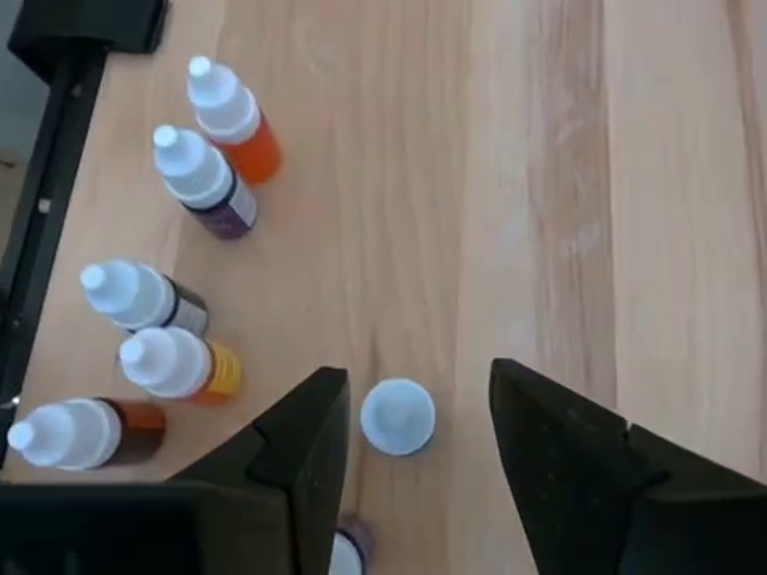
**Along the approach direction, how far must the gripper still advance to reach the white-capped bottle seen at (133, 294)?**
2.2 cm

**Is the gripper's aim off the white-capped bottle seen at (133, 294) by no more than 4 cm? Write 1 for yes and 0 for no.**
0

